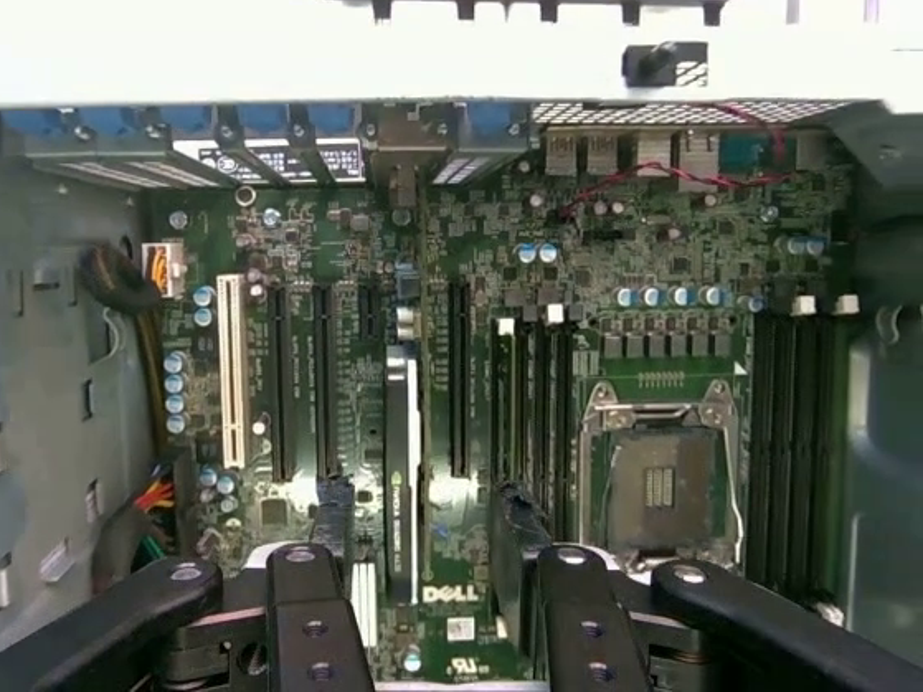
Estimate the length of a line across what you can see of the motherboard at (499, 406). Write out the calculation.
Actual span ~ 28.6 cm
Opposite edges: (169, 432), (783, 385)
Apparent span = sqrt((783 - 169)**2 + (432 - 385)**2) = 616 px
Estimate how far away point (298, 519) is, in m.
0.30
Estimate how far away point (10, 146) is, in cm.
18.3
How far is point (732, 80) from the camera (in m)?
0.15
